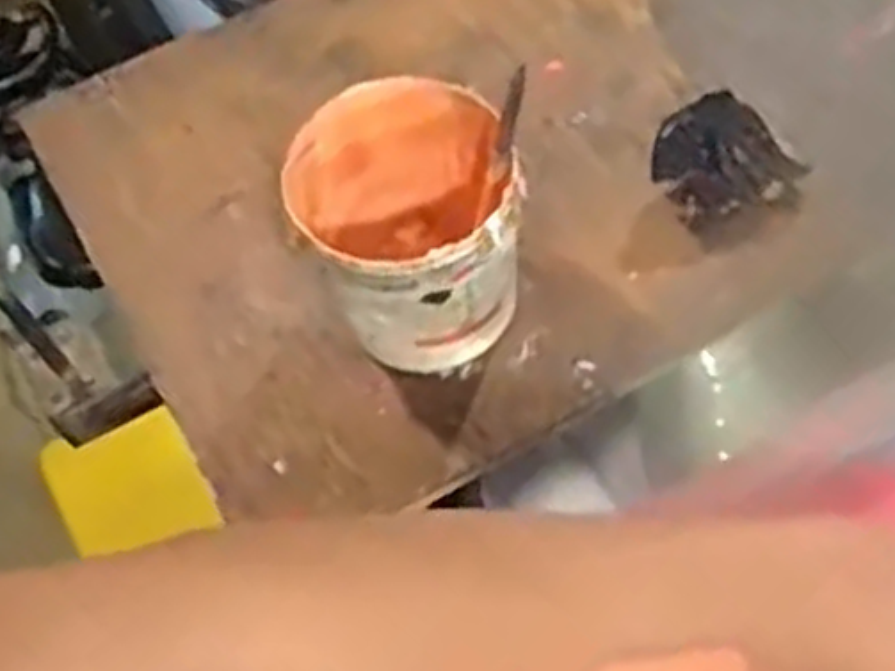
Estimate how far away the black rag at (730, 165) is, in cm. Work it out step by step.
Opposite edges: (708, 92), (788, 207)
Real size ≈ 8.8 cm
Size in the image = √((788 − 708)² + (207 − 92)²) = 140 px
Focal length ≈ 1200 px
Depth = focal length × real size ÷ size in the image = 1200 × 8.8 ÷ 140 = 75.4 cm
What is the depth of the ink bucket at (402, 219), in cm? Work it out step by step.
Opposite edges: (404, 76), (404, 372)
Real size ≈ 16.7 cm
Size in the image = 372 − 76 = 296 px
Depth = focal length × real size ÷ size in the image = 1200 × 16.7 ÷ 296 = 67.7 cm
